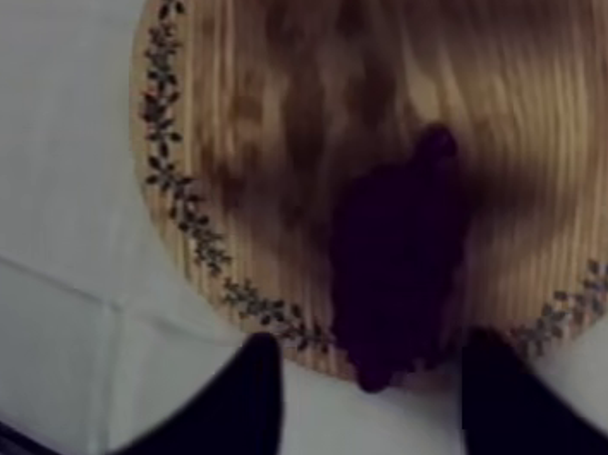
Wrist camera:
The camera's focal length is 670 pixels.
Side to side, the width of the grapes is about 6.4cm.
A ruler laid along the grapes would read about 11.3cm.
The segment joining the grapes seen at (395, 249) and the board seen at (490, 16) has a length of 12.8cm.
